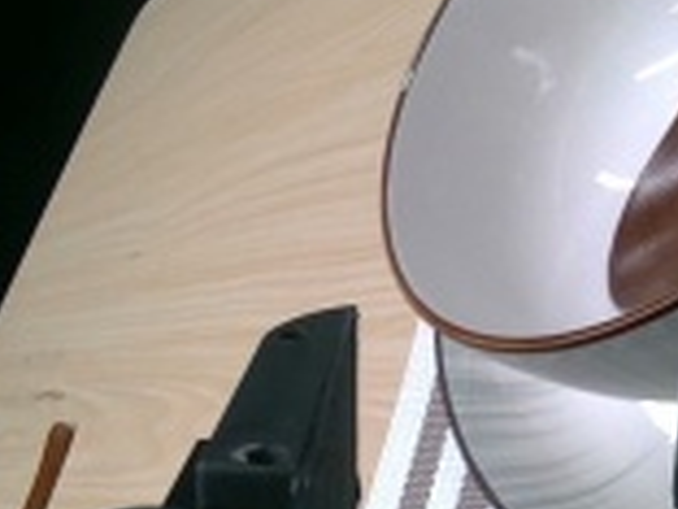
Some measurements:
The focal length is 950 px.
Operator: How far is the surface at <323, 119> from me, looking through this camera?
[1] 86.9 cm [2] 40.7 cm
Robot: 2
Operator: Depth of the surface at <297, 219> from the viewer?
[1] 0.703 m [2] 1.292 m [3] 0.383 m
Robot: 3
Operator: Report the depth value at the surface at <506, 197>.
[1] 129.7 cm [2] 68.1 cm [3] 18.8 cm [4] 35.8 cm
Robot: 3
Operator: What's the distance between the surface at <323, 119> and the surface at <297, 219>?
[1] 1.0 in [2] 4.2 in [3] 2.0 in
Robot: 3
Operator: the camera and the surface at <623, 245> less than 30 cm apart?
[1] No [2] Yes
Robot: 2
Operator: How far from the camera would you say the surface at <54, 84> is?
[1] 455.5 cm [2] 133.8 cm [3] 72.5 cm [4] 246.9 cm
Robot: 2
